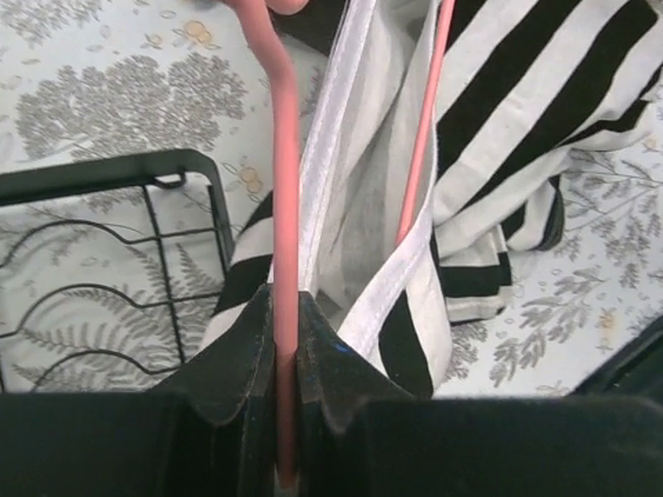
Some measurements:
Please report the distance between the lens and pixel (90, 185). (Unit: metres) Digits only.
0.264
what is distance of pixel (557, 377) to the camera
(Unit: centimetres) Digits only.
36.3
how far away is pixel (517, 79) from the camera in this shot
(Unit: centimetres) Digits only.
26.4
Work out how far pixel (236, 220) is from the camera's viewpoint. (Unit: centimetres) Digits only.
31.9
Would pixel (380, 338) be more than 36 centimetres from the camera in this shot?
No.
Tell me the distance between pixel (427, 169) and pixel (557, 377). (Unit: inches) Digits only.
9.3
